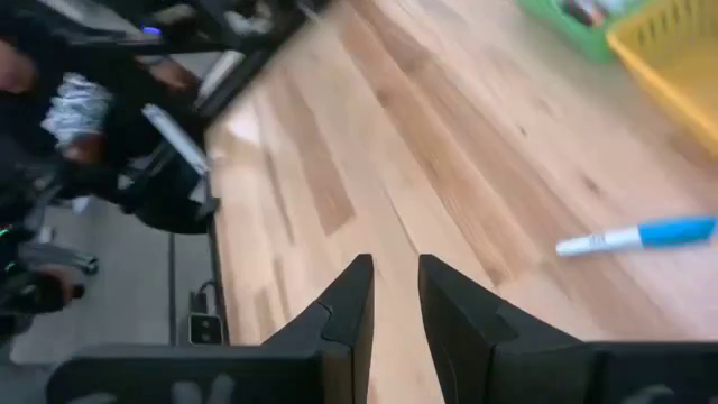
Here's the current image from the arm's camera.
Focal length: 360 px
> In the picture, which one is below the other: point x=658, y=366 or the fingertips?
point x=658, y=366
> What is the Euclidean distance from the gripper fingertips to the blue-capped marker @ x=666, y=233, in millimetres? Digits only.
221
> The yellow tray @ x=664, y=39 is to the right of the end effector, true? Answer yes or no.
yes
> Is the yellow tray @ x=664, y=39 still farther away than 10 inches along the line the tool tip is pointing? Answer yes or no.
no
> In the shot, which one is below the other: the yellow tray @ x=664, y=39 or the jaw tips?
the jaw tips
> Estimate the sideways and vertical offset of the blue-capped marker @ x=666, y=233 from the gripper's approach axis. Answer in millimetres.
right by 185, then down by 43
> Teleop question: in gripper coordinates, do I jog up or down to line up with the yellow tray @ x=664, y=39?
up
